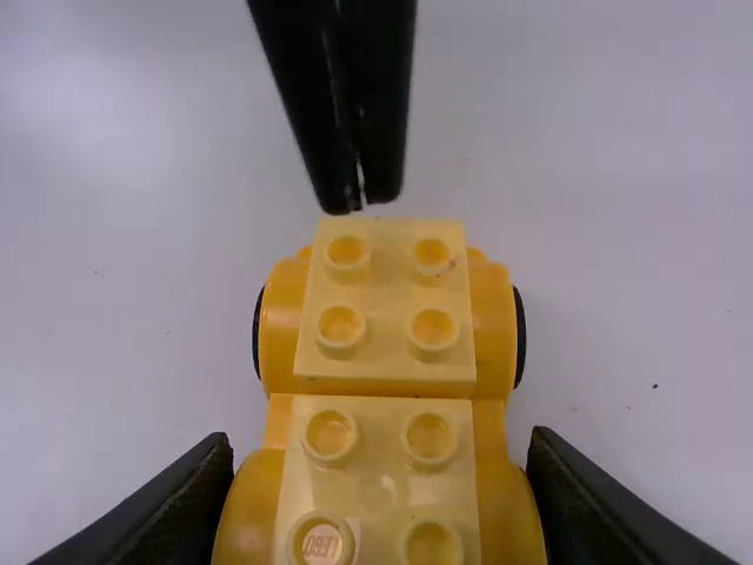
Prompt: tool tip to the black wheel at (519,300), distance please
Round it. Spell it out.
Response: Two inches

